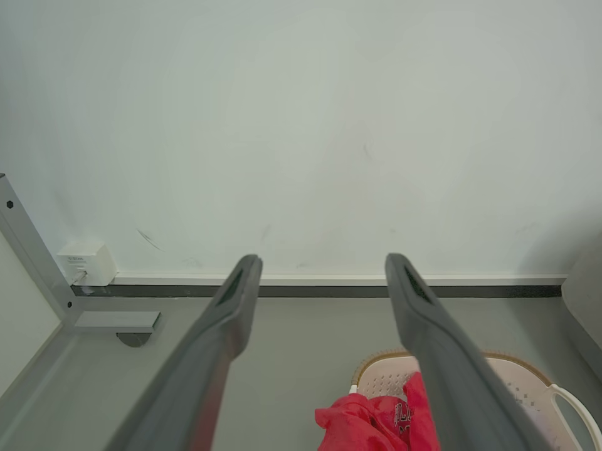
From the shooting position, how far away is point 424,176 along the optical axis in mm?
593

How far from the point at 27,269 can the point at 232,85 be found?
480 millimetres

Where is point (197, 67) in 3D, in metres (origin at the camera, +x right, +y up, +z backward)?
(-0.169, 0.260, -0.519)

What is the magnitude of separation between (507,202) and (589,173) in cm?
16.2

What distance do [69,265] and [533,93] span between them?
0.98m

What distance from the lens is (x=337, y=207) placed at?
0.64 m

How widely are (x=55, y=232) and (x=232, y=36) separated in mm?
586

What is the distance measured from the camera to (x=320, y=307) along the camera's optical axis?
2.420 feet

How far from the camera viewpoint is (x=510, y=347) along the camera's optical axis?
0.62 m

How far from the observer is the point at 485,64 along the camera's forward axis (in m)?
0.49

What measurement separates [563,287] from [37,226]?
1.15m

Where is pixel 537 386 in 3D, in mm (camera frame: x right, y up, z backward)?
(348, -238, -413)

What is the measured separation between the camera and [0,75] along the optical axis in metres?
0.54

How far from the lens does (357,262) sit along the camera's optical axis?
710mm

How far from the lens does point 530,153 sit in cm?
55.7

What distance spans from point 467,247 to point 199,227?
1.970ft

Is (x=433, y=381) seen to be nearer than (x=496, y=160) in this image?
Yes

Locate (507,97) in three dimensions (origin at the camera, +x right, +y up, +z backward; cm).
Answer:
(35.6, 22.2, -51.1)

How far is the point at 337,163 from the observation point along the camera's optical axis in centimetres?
58.9

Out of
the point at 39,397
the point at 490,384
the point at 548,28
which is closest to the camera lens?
the point at 490,384

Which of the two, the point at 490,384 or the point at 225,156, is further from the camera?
the point at 225,156

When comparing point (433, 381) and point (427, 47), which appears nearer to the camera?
point (433, 381)

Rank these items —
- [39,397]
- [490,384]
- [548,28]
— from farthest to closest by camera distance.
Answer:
[39,397]
[548,28]
[490,384]
